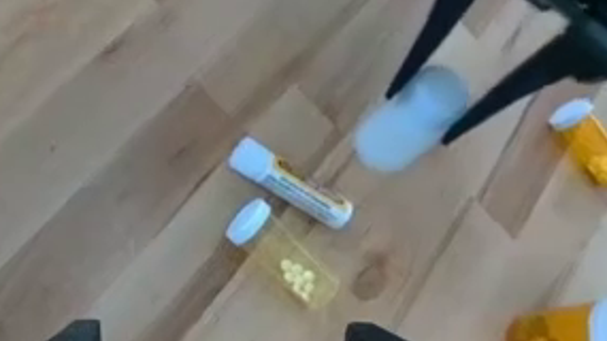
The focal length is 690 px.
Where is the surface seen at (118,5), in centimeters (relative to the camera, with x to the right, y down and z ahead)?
(-10.1, -9.0, 37.2)

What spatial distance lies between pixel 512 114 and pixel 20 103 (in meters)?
0.336

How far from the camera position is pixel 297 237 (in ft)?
1.275

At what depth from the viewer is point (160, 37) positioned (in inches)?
14.96

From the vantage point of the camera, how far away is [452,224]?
0.453 metres

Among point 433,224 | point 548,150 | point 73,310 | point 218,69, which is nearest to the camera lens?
point 73,310

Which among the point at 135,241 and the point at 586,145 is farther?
the point at 586,145

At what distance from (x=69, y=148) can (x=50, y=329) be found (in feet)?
0.297

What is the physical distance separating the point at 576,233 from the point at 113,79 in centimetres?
33.6

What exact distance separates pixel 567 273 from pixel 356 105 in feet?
0.616

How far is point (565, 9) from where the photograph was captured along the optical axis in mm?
351

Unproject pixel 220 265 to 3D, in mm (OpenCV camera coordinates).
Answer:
(-44, 50, 358)

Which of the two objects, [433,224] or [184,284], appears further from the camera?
[433,224]

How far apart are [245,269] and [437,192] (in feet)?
0.487

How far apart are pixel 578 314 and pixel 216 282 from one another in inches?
8.20

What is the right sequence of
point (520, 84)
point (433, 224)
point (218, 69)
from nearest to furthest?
point (520, 84)
point (218, 69)
point (433, 224)

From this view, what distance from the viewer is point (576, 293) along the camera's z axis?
19.47 inches

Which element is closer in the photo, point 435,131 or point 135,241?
point 135,241

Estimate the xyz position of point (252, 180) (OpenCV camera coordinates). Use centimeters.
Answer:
(-2.9, 0.6, 38.1)

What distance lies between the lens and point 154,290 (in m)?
0.334

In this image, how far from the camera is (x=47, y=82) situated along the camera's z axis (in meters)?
0.336

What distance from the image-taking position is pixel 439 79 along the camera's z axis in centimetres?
37.6

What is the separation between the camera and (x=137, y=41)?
371mm
